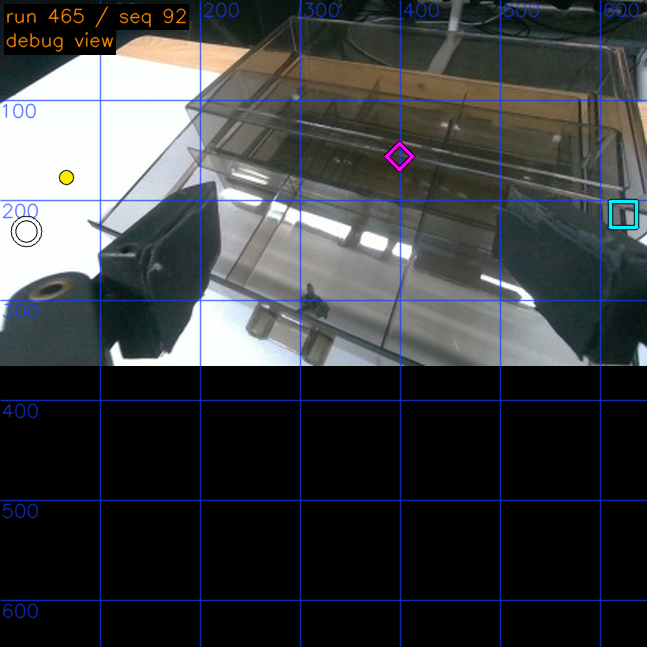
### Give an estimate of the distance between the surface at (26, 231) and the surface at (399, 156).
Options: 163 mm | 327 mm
327 mm

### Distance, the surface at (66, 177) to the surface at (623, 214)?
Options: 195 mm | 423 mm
423 mm

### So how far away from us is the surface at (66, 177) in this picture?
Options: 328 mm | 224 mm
328 mm

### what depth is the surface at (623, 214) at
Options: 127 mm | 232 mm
127 mm

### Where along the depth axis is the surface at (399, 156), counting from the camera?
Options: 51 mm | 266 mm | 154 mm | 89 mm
154 mm

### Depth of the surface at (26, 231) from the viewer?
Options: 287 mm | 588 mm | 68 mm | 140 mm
287 mm

